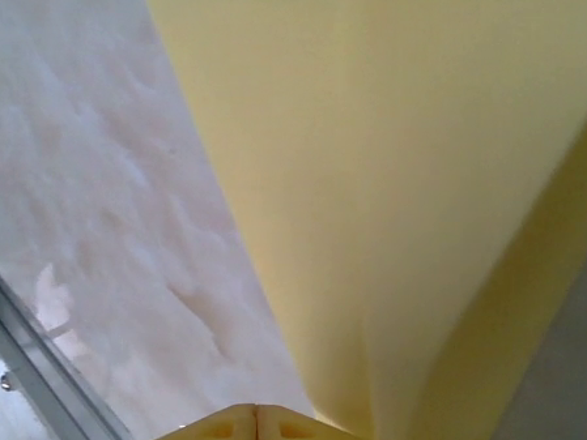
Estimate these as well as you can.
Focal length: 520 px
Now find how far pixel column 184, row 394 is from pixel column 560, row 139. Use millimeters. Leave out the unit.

121

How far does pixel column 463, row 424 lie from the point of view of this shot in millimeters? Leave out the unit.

86

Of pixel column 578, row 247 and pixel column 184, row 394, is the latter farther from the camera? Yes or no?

Yes.

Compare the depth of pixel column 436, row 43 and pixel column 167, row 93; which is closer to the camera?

pixel column 436, row 43

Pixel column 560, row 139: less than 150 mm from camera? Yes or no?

Yes.

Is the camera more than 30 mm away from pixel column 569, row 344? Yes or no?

Yes.

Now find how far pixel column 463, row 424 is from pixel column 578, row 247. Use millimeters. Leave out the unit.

37

